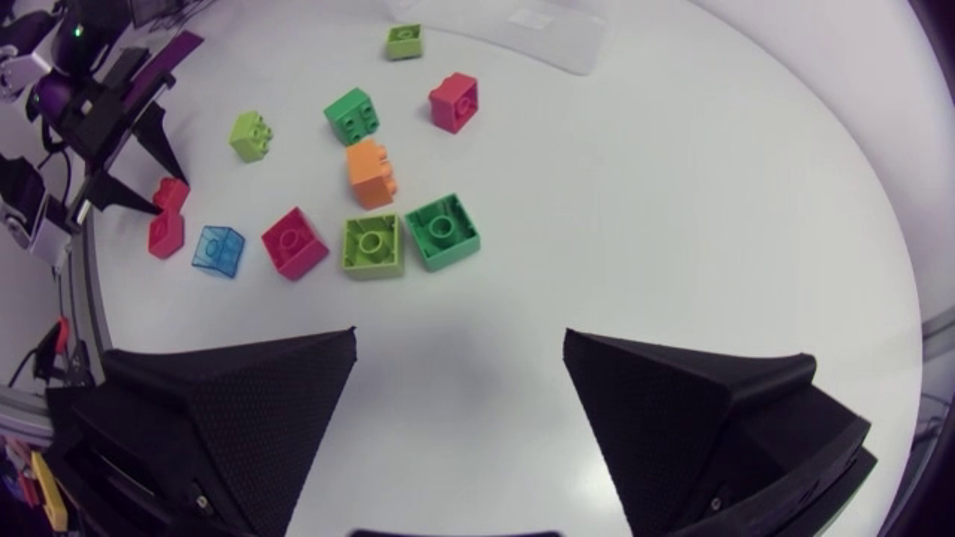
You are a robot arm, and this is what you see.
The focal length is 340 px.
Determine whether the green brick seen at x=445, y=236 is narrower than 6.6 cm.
Yes
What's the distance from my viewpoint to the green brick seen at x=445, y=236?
18.5 cm
